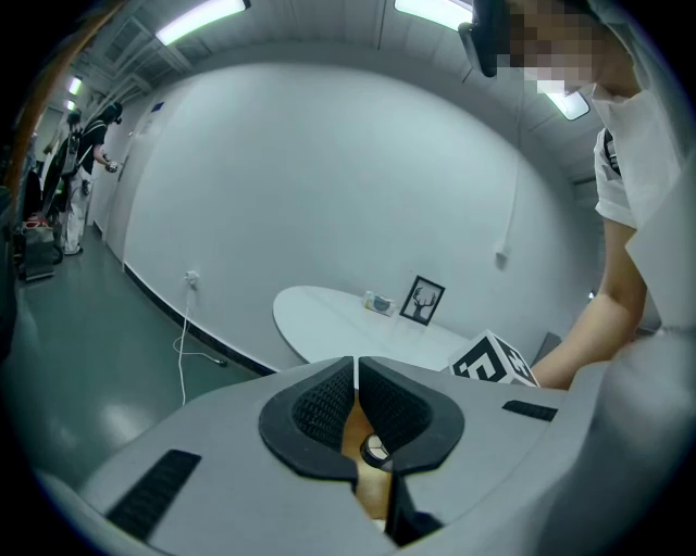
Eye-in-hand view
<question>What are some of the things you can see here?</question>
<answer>Gripper, white table, framed deer picture, patterned cube, cable, people</answer>
<question>Checking: how far is the spot at x=315, y=325 from my camera right now?</question>
<answer>350 mm</answer>
<question>What's the distance to the wall at x=419, y=239 from the camera position?</question>
<answer>813 mm</answer>
<question>Can you estimate how far the spot at x=253, y=312 is from the spot at x=348, y=237?</question>
<answer>687 mm</answer>
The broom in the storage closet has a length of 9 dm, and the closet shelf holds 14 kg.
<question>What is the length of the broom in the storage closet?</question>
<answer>The broom in the storage closet is 9 dm long.</answer>
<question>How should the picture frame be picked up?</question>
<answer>Grip it gently by its edges.</answer>
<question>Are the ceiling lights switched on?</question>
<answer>Yes, they're on.</answer>
<question>Tell me the distance between the wall at x=419, y=239 and the spot at x=224, y=323.</question>
<answer>1259 mm</answer>
